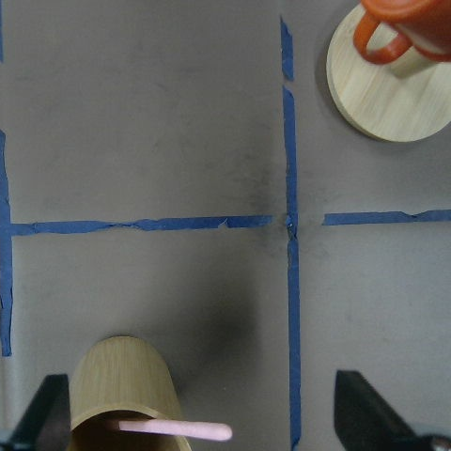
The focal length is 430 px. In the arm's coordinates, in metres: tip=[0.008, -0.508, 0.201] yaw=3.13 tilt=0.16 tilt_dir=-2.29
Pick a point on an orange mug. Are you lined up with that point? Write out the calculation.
Orange mug: pixel (431, 25)
Spot straight below the gripper: (158, 303)
Error right in the picture ≈ 0.138 m
Error up in the picture ≈ 0.164 m
Picture right, in the arm's axes = (cos(yaw), sin(yaw)) = (cos(3.13), sin(3.13)) = (-1.000, 0.012)
Picture up, in the arm's axes = (-sin(yaw), cos(yaw)) = (-0.012, -1.000)
Move = error right × picture right + error up × picture up = 0.138 × (-1.000, 0.012) + 0.164 × (-0.012, -1.000) = (-0.140, -0.162) m
New position = tip + move = (0.008, -0.508) + (-0.140, -0.162) = (-0.132, -0.670) m
Distance to move = √((-0.140)² + (-0.162)²) = 0.214 m
Lined up (within 0.02 m)? 0.214 ≥ 0.02, so no
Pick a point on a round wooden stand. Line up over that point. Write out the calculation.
Round wooden stand: pixel (402, 101)
Spot straight below the gripper: (158, 303)
Error right in the picture ≈ 0.206 m
Error up in the picture ≈ 0.163 m
Picture right, in the arm's axes = (cos(yaw), sin(yaw)) = (cos(3.13), sin(3.13)) = (-1.000, 0.012)
Picture up, in the arm's axes = (-sin(yaw), cos(yaw)) = (-0.012, -1.000)
Move = error right × picture right + error up × picture up = 0.206 × (-1.000, 0.012) + 0.163 × (-0.012, -1.000) = (-0.208, -0.161) m
New position = tip + move = (0.008, -0.508) + (-0.208, -0.161) = (-0.200, -0.669) m
Distance to move = √((-0.208)² + (-0.161)²) = 0.263 m
Already lined up (within 0.02 m)? 0.263 ≥ 0.02, so no
